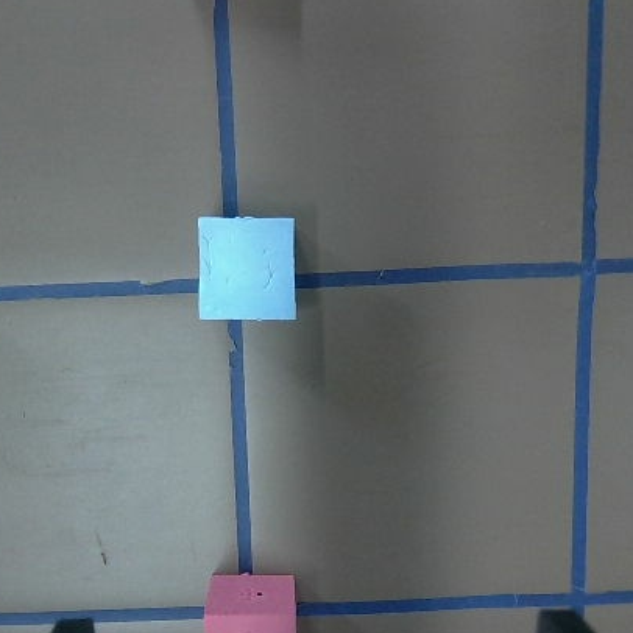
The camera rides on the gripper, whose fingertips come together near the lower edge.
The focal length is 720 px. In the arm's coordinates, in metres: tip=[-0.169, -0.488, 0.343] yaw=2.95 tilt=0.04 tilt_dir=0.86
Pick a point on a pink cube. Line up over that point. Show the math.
Pink cube: pixel (248, 608)
Spot straight below the gripper: (284, 380)
Gap right in the image: about -0.025 m
Gap up in the image: about -0.150 m
Image right, in the arm's axes = (cos(yaw), sin(yaw)) = (cos(2.95), sin(2.95)) = (-0.982, 0.190)
Image up, in the arm's axes = (-sin(yaw), cos(yaw)) = (-0.190, -0.982)
Move = gap right * image right + gap up * image up = -0.025 * (-0.982, 0.190) + (-0.150) * (-0.190, -0.982) = (0.053, 0.143) m
Target = tip + move = (-0.169, -0.488) + (0.053, 0.143) = (-0.116, -0.345) m
Length of the move = sqrt(0.053^2 + 0.143^2) = 0.153 m
Lined up to begin with (within 0.02 m)? 0.153 >= 0.02, so no
